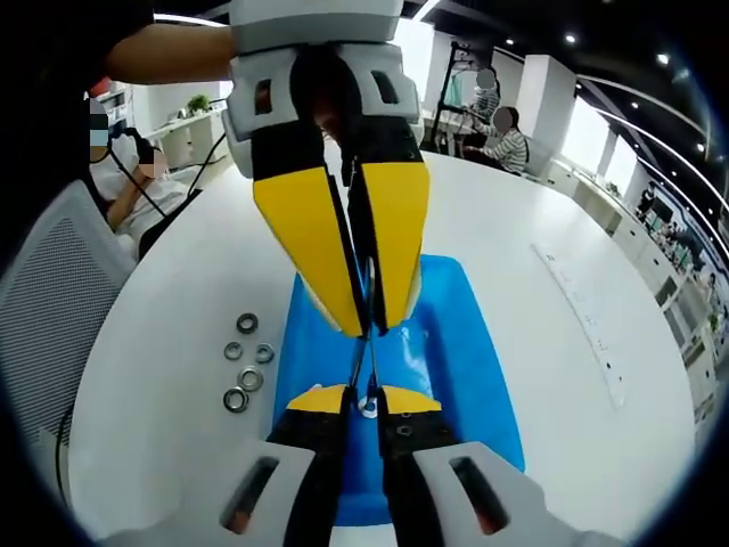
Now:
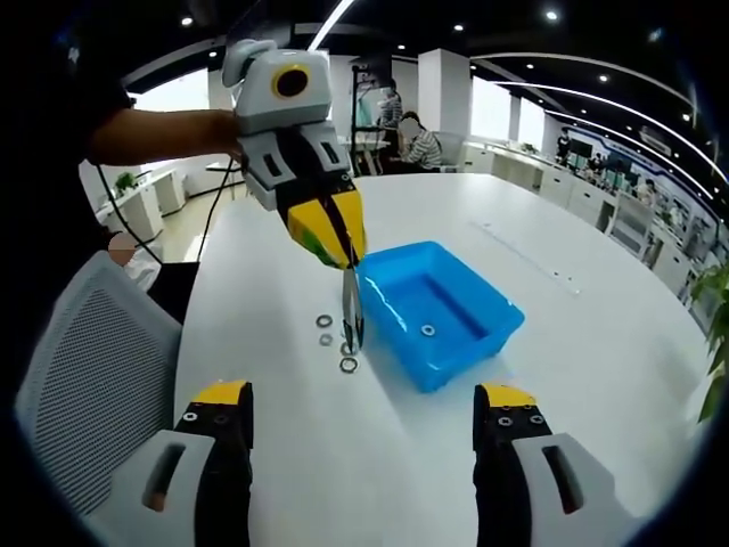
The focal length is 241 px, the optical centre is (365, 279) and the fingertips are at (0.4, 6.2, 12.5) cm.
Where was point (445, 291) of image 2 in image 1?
[441, 339]
